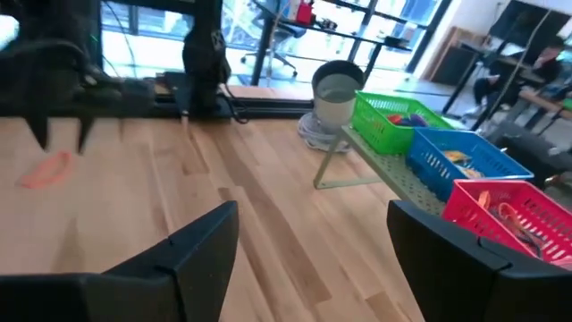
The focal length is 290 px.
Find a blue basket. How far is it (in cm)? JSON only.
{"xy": [435, 170], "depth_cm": 39.1}
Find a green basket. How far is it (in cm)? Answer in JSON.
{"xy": [388, 137], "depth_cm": 42.3}
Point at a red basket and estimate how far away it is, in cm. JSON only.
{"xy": [545, 218], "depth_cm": 35.9}
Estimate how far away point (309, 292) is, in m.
0.38
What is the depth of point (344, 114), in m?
0.61
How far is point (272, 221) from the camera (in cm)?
46.1
